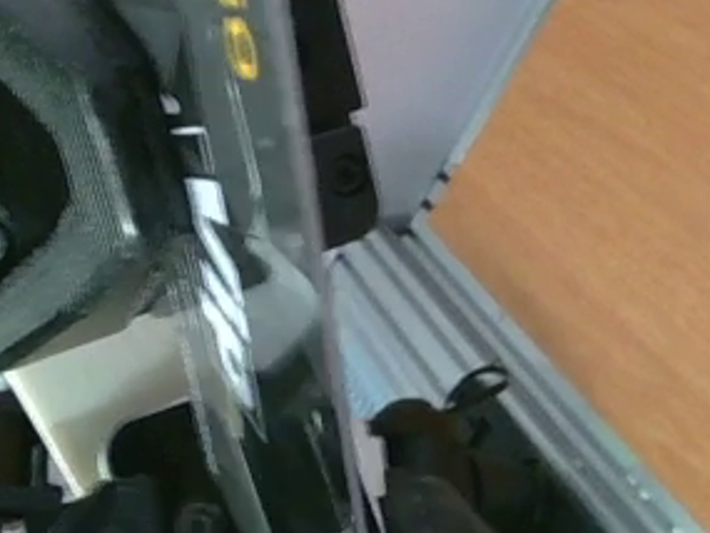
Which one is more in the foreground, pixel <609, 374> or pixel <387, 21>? Pixel <609, 374>
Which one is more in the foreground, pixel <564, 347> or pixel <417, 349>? Pixel <564, 347>
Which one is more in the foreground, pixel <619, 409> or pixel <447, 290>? Pixel <619, 409>
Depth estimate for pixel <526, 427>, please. 0.712 metres
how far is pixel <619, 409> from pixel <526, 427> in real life 0.076 metres
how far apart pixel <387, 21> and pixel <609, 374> 0.336 metres
